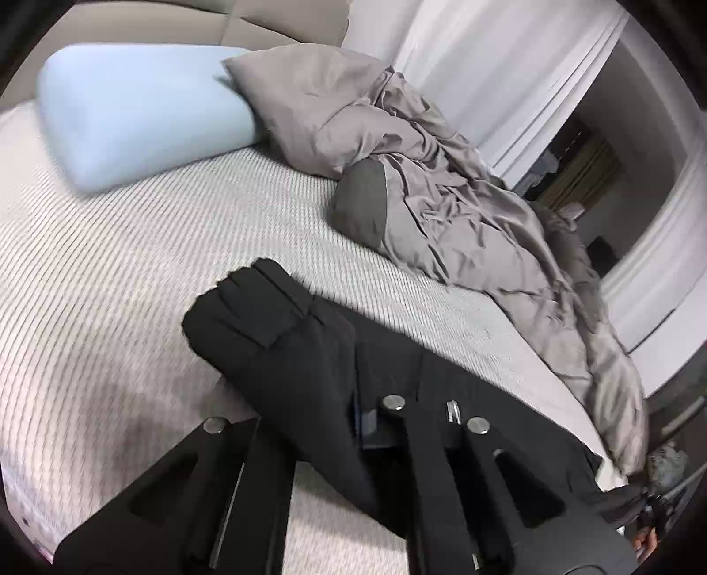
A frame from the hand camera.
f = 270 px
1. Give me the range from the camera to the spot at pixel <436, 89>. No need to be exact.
1.50 m.
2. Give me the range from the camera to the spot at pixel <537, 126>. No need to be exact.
1.25 m.
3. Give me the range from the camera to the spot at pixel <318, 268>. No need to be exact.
0.40 m.
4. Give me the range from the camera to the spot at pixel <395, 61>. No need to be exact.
1.39 m.
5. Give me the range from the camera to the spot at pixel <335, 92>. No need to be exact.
0.58 m.
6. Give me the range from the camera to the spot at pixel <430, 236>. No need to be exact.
0.58 m.
